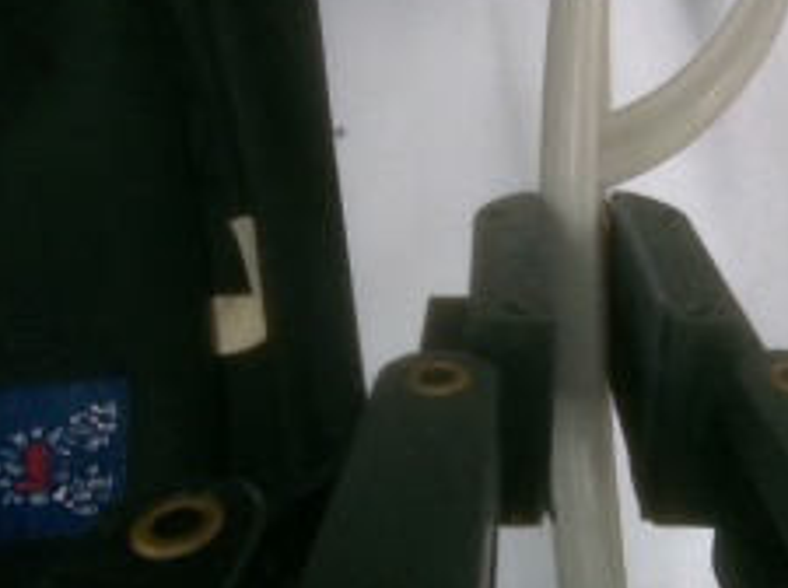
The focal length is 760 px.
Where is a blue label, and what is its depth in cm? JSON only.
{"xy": [36, 439], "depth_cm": 21.4}
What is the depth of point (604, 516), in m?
0.085
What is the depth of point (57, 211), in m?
0.232
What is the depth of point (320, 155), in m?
0.256
